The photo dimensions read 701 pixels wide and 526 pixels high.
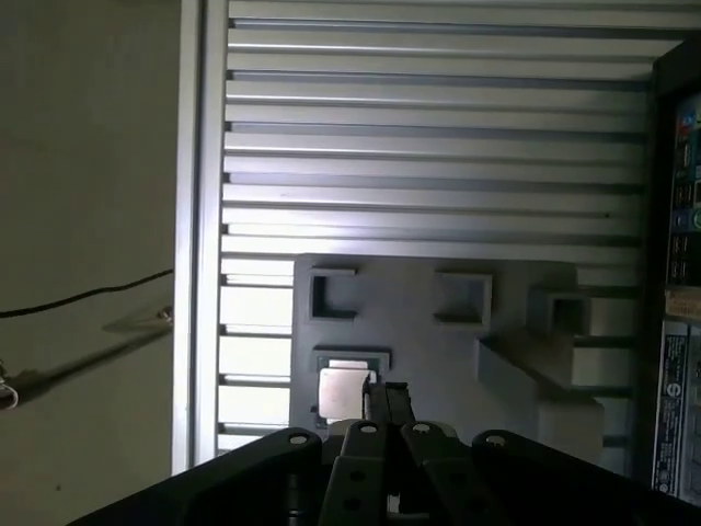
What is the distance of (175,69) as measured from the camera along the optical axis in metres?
1.157

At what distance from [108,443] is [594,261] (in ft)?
4.335

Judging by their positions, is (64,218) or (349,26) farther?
(64,218)

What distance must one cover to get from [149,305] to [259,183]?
38.62 inches

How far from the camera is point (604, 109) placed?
12.95 inches

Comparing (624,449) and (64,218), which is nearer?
(624,449)

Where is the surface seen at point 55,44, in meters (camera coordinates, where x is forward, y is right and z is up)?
(1.158, -0.801, 0.605)

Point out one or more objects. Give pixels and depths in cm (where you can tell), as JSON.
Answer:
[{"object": "cable", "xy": [88, 295]}, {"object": "cpu", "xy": [342, 392], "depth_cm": 31.9}]

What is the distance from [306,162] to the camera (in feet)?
1.100

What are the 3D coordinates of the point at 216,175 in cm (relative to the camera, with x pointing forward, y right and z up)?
(33.6, -10.5, 7.2)

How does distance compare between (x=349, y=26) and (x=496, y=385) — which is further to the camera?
(x=349, y=26)

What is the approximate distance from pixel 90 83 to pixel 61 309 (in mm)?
621

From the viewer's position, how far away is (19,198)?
3.842 ft

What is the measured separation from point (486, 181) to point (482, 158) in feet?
0.059

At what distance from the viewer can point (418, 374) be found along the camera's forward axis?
0.333m

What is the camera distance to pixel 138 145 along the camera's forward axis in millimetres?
1165

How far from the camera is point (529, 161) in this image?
332 millimetres

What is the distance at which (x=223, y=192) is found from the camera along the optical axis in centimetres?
33.7
